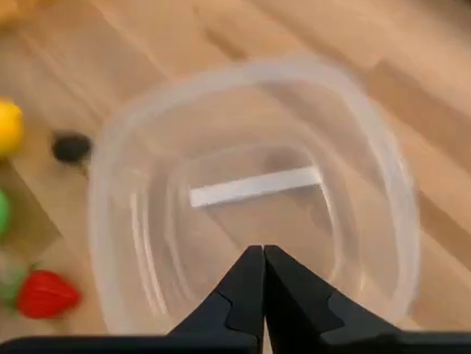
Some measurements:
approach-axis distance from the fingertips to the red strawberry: 9.4 cm
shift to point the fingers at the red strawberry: left by 12.6 cm and down by 8.0 cm
